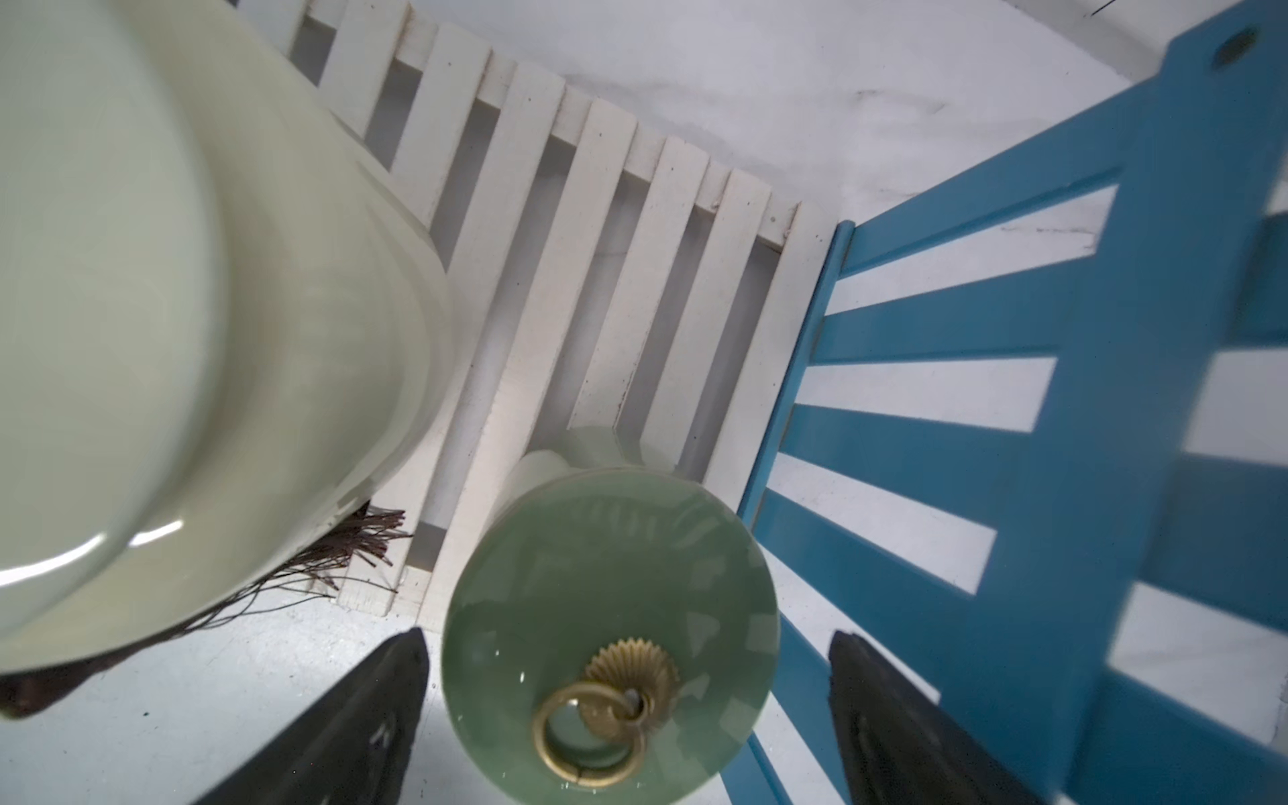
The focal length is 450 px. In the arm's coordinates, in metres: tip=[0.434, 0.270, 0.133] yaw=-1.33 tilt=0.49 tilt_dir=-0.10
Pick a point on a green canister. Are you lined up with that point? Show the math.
Green canister: pixel (605, 558)
Going straight down, the gripper lands at: (630, 661)
Offset right in the image ≈ -0.006 m
Offset up in the image ≈ 0.021 m
Image right, in the arm's axes = (cos(yaw), sin(yaw)) = (cos(-1.33), sin(-1.33)) = (0.238, -0.971)
Image up, in the arm's axes = (-sin(yaw), cos(yaw)) = (0.971, 0.238)
Move = offset right × image right + offset up × image up = -0.006 × (0.238, -0.971) + 0.021 × (0.971, 0.238) = (0.019, 0.011) m
Target = tip + move = (0.434, 0.270) + (0.019, 0.011) = (0.453, 0.281) m
Distance to move = √(0.019² + 0.011²) = 0.022 m
Lined up (within 0.02 m)? 0.022 ≥ 0.02, so no
